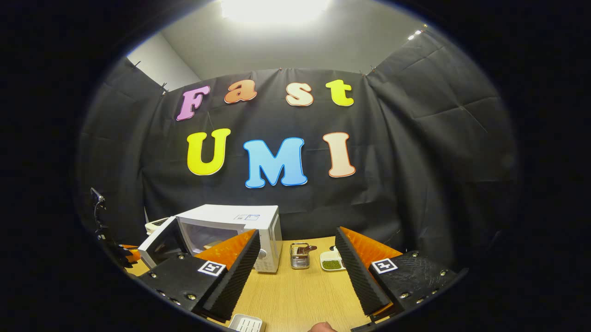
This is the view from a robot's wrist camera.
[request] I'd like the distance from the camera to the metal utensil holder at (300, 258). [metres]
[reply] approx. 0.435 m
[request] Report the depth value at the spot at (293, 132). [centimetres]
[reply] approx. 83.8 cm
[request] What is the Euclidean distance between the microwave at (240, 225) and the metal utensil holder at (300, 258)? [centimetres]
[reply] approx. 24.9 cm
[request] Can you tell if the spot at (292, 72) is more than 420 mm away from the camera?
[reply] yep
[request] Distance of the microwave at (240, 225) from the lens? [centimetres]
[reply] approx. 39.8 cm
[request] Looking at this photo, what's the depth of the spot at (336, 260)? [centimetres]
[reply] approx. 43.2 cm
